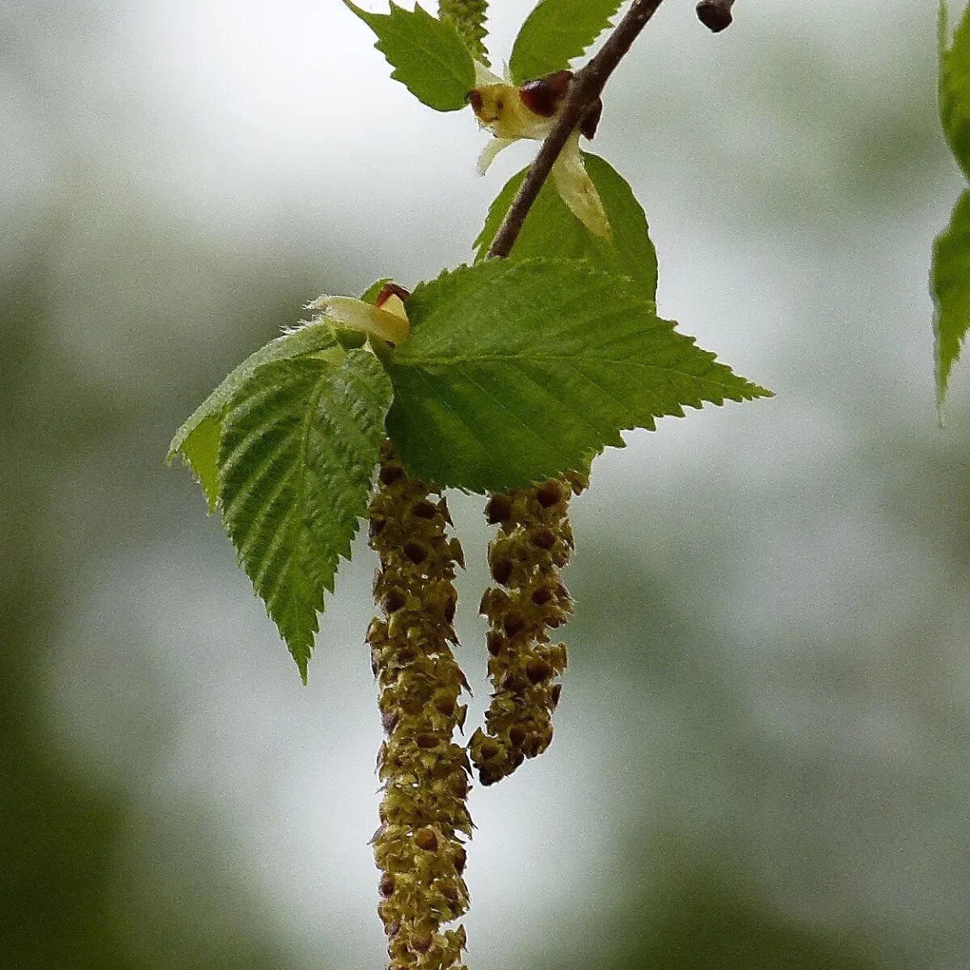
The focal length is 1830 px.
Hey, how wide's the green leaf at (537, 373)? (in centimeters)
2.1
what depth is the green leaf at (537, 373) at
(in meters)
0.184
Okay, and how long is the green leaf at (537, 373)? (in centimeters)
3.7
